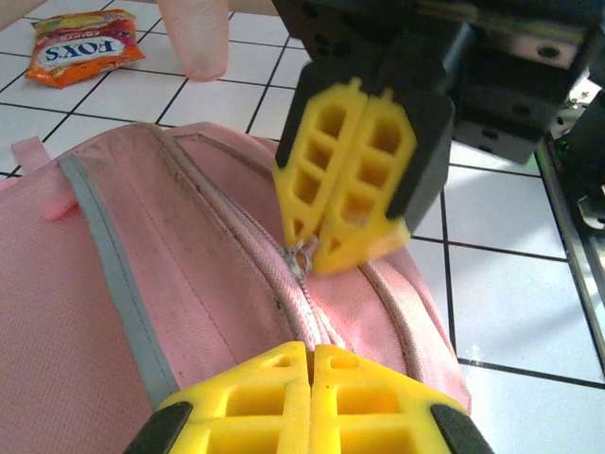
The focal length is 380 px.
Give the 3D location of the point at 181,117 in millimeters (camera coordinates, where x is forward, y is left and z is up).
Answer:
(407, 130, 122)

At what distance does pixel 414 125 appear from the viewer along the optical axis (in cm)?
11.0

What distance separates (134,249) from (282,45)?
17.43 inches

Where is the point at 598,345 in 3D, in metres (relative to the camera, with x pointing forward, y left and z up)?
(0.257, -0.207, -0.081)

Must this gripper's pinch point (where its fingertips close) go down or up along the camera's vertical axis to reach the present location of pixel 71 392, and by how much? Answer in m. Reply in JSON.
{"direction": "down", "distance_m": 0.029}

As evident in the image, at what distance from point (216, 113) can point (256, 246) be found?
0.32 meters

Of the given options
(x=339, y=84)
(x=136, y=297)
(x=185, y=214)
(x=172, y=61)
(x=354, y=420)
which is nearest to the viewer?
(x=354, y=420)

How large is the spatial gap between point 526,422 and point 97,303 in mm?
252

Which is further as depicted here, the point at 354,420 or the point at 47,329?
the point at 47,329

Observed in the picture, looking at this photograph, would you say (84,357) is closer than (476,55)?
No

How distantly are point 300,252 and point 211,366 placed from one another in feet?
0.16

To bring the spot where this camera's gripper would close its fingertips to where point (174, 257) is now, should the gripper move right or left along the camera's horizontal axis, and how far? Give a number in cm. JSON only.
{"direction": "left", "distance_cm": 5.4}

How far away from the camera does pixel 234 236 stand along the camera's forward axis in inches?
5.64

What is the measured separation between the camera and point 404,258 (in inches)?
6.68

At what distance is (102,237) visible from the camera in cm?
16.3

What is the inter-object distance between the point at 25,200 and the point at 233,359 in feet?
0.50

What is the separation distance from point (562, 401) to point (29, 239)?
1.060 feet

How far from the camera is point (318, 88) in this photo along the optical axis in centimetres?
12.4

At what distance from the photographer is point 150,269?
15.3cm

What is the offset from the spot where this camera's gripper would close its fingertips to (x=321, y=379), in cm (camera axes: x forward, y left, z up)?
(-2.1, -0.3, 0.5)

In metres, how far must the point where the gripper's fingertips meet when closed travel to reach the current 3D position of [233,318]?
0.05

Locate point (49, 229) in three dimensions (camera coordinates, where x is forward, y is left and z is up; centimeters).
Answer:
(18.9, 12.8, 0.0)

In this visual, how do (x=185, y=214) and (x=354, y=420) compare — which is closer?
(x=354, y=420)

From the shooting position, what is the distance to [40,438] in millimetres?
134

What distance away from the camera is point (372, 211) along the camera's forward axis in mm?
119

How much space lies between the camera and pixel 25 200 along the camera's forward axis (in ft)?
0.64

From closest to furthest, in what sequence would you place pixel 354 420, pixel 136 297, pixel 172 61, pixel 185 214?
1. pixel 354 420
2. pixel 136 297
3. pixel 185 214
4. pixel 172 61
